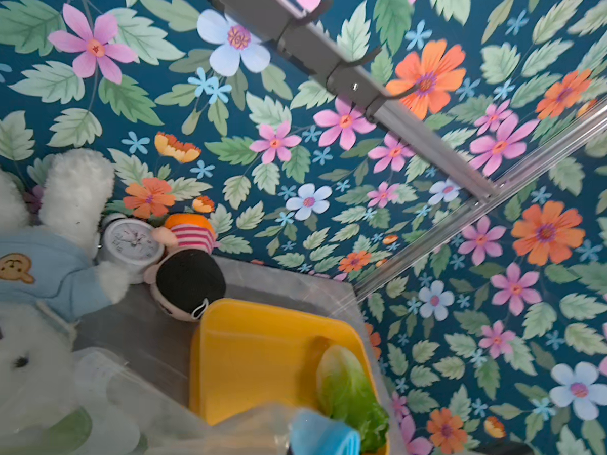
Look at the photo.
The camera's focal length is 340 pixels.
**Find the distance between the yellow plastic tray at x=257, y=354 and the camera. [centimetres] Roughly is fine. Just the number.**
58

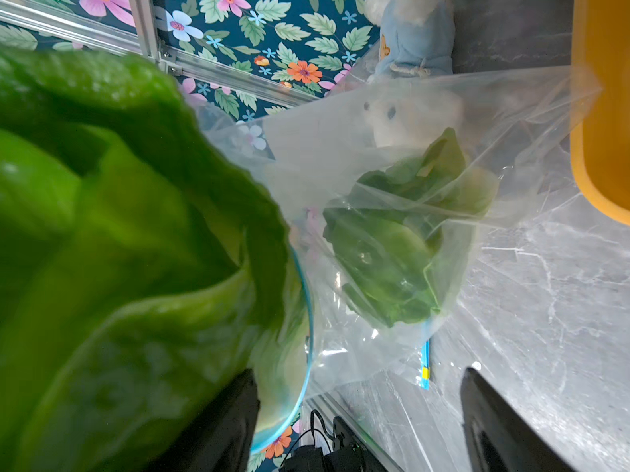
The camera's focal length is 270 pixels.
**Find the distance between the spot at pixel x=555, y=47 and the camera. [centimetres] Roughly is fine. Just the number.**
23

